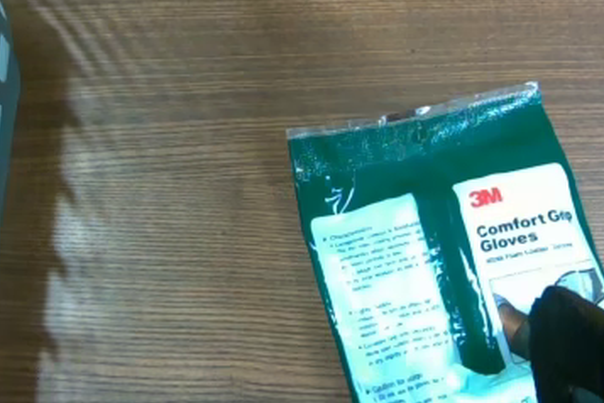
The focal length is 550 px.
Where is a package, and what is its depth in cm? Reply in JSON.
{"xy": [444, 224], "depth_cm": 25.9}
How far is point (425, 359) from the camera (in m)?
0.243
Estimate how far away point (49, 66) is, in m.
0.297
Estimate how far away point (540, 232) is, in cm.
25.7
